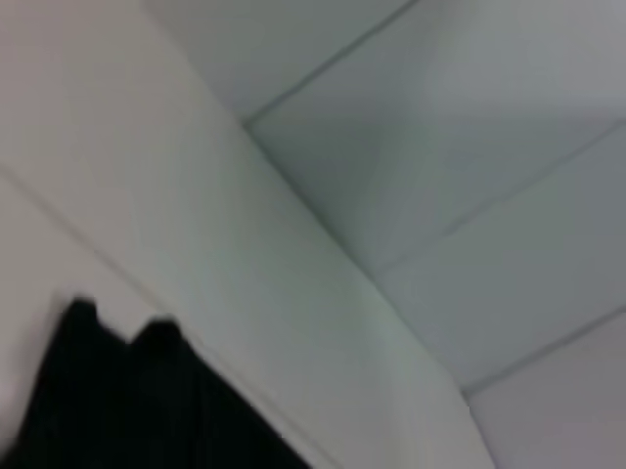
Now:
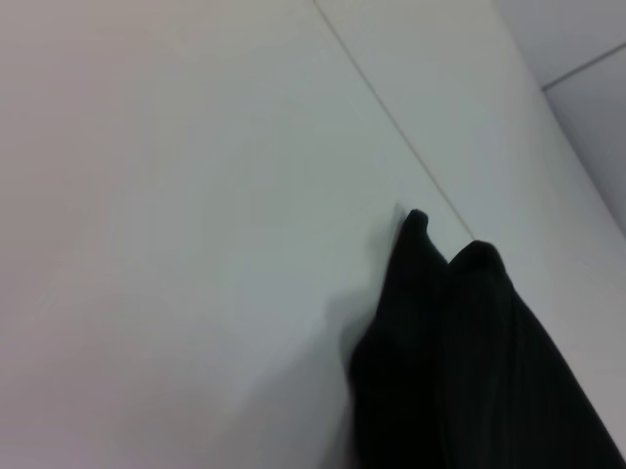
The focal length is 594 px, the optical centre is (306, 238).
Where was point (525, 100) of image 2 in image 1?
[220, 133]
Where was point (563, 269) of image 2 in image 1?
[266, 297]
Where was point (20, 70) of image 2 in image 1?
out of view
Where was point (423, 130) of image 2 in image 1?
[44, 164]
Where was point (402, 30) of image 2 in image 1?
[17, 53]
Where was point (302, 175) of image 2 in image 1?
out of view
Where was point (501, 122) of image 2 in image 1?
[182, 154]
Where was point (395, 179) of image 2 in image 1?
out of view
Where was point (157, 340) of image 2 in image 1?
out of view
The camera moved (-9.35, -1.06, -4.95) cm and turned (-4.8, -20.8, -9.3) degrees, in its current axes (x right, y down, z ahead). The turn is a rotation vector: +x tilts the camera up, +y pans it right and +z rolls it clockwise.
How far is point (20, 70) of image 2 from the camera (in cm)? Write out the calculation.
Same point in image 1: out of view, so can't triangulate
Depth ≈ 17.6 cm
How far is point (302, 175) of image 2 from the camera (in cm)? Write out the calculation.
Same point in image 1: out of view, so can't triangulate
Depth ≈ 28.0 cm
